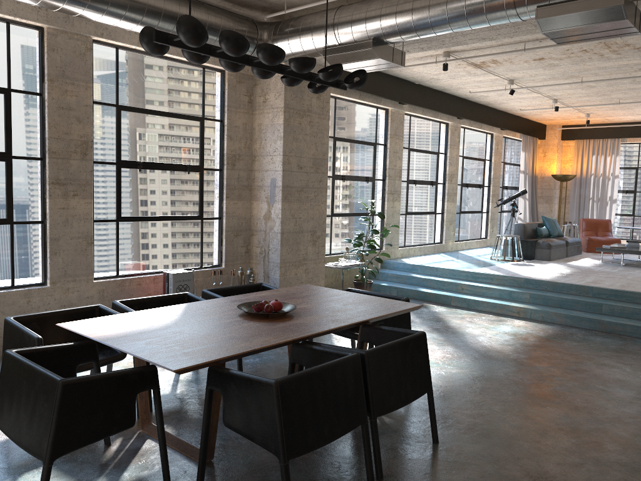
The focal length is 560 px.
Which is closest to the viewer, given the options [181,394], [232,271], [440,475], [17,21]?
[440,475]

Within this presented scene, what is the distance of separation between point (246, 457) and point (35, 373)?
136 centimetres

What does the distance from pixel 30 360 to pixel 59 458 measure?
0.69 meters

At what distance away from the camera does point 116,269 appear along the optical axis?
6.18 meters

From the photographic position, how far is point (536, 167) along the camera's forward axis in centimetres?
1501

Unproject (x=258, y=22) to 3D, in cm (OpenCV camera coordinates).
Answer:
(-72, -254, 648)

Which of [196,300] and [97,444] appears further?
[196,300]

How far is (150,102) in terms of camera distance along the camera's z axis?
20.8 feet

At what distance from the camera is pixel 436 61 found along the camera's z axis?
26.5ft

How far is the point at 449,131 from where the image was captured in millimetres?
11585

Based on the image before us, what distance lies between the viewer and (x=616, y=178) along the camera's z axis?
14.5m

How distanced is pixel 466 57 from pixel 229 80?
332 centimetres

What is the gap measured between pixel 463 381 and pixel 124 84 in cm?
467

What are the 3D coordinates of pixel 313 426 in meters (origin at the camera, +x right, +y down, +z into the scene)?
(-0.04, 0.96, 2.85)

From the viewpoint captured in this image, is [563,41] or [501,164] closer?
[563,41]

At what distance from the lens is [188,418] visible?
400 cm

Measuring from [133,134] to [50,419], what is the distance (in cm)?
421

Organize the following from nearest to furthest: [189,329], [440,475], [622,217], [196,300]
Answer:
[440,475] → [189,329] → [196,300] → [622,217]

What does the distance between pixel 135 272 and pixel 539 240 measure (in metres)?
7.77

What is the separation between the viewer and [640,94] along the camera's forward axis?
1045cm

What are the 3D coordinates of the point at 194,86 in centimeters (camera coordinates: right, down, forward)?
(-153, -188, 678)

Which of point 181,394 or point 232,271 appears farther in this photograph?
point 232,271

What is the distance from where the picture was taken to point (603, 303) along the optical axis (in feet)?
24.0
